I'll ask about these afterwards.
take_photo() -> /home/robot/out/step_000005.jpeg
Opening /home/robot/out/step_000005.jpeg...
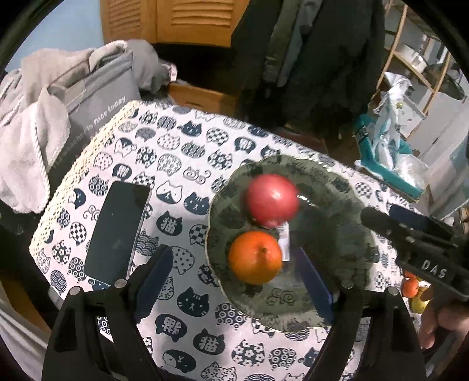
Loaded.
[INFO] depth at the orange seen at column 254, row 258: 18.7 cm
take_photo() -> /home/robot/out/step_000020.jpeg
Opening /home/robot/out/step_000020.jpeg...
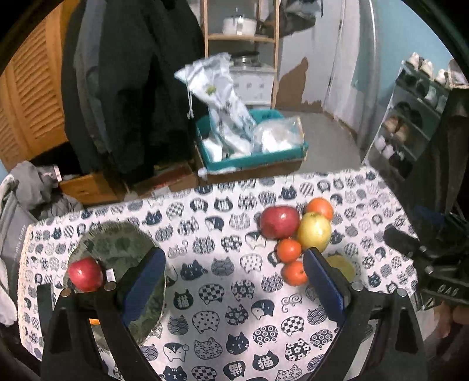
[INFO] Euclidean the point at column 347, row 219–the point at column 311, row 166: 77.1 cm
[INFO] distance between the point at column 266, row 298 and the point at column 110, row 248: 32.9 cm
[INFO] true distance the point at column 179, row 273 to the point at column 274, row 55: 82.1 cm
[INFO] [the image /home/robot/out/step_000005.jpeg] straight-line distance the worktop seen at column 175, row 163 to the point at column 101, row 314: 26.4 cm
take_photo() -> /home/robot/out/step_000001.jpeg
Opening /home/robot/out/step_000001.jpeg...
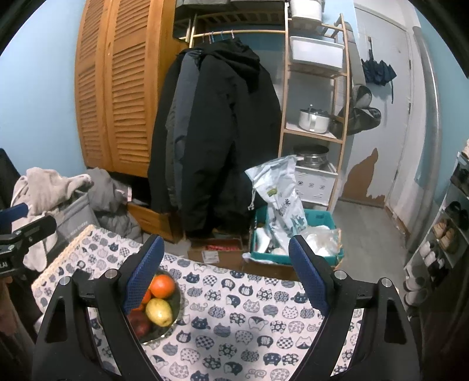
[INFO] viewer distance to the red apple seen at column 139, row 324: 28.7 cm
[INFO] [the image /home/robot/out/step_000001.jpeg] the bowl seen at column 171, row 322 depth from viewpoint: 31.7 cm
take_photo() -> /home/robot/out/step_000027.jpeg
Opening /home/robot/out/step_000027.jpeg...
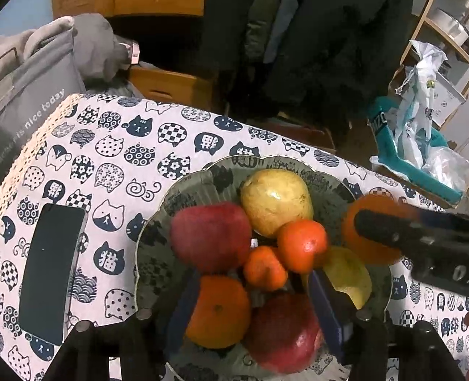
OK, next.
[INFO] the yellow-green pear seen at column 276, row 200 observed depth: 19.4 cm
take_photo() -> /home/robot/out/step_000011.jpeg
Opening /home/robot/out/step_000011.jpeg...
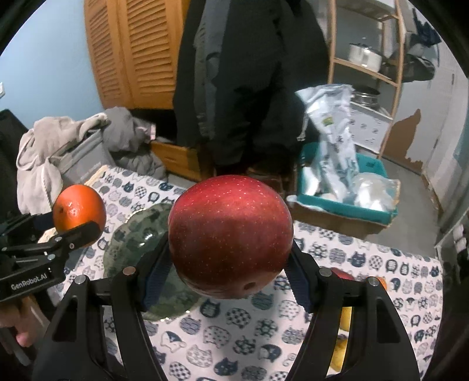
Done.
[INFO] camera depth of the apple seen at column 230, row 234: 7.8 cm
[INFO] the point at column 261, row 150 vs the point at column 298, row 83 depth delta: 21.2 cm
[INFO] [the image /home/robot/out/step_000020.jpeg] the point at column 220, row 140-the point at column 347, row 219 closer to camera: the point at column 347, row 219
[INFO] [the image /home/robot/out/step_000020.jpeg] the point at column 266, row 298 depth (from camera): 26.7 cm
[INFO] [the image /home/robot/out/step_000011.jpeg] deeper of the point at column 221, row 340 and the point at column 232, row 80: the point at column 232, row 80
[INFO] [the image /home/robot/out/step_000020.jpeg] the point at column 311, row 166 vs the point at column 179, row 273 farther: the point at column 311, row 166
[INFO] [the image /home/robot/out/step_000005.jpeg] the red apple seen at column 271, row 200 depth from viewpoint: 20.9 cm
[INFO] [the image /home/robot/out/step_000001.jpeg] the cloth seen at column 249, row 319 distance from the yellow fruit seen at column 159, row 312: 21.3 cm
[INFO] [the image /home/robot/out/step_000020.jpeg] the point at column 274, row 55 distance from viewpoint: 56.2 cm
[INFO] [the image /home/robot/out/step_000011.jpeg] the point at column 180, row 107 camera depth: 59.4 cm
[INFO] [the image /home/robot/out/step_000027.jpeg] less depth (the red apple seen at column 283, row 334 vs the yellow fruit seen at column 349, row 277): the red apple
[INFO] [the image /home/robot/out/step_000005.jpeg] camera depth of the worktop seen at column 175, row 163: 29.0 cm
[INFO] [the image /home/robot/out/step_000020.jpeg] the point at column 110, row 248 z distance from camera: 31.0 cm
